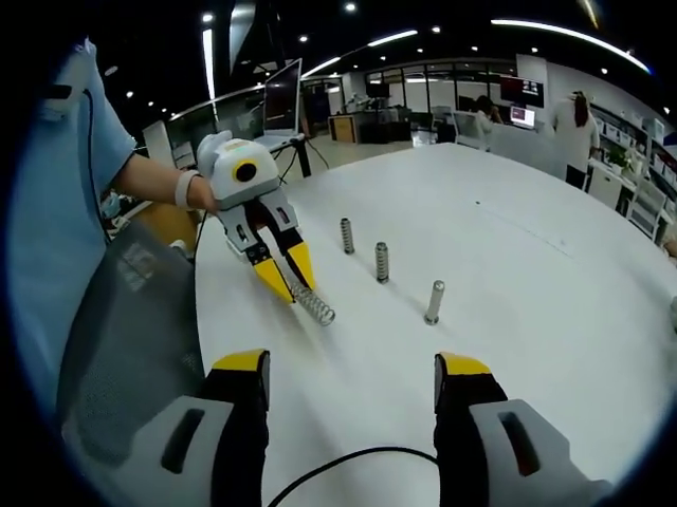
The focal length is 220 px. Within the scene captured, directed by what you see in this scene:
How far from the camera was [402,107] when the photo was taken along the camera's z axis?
14.384 feet

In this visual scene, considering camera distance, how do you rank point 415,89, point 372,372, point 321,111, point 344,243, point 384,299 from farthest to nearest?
point 321,111 > point 415,89 > point 344,243 > point 384,299 > point 372,372

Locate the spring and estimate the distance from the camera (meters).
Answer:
[314,304], 0.191 meters

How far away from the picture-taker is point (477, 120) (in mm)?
1739

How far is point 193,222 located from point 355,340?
224.4 cm

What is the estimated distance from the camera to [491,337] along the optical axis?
202 mm

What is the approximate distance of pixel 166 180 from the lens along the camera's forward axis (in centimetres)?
23.6

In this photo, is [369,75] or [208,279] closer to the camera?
[208,279]

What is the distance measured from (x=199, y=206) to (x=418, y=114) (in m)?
5.693

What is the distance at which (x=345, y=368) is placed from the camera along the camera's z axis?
0.207m

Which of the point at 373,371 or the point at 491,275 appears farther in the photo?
the point at 491,275

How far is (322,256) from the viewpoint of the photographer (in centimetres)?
35.6

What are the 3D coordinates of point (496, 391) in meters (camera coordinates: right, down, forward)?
(0.059, 0.053, 0.062)

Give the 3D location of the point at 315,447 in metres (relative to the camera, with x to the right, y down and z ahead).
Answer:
(-0.028, 0.166, 0.143)

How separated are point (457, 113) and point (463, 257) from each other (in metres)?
2.471

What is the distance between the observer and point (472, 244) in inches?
13.01

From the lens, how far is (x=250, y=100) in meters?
4.344

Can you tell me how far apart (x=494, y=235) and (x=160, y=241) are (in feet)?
2.090
